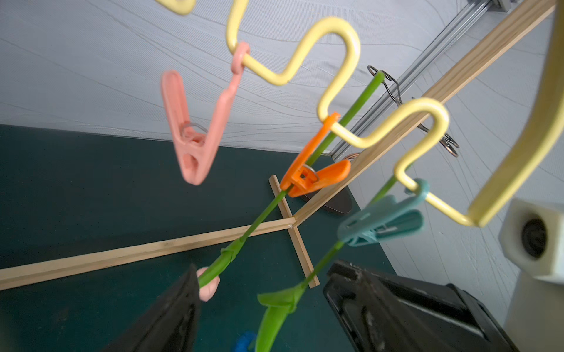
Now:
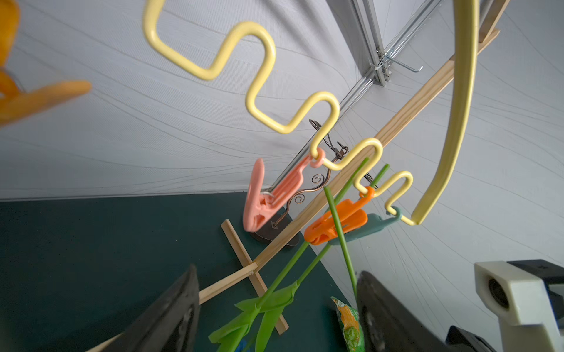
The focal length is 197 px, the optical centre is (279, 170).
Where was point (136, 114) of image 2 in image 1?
[193, 67]
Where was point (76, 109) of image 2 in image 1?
[149, 63]
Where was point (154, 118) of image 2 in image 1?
[208, 71]
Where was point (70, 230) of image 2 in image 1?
[153, 162]
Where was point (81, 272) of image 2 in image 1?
[156, 192]
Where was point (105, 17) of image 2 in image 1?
out of view
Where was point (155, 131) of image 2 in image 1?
[210, 85]
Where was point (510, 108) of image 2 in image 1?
out of view
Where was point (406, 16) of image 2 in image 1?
out of view
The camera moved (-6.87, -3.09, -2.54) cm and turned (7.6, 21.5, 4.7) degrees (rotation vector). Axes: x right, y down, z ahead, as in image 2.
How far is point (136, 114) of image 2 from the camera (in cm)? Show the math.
In image 1: (193, 67)
Lens distortion: small, but non-square pixels can throw off triangulation
Depth ~ 33.9 cm
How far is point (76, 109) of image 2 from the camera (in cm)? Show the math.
In image 1: (149, 63)
Lens distortion: small, but non-square pixels can throw off triangulation
Depth ~ 28.6 cm
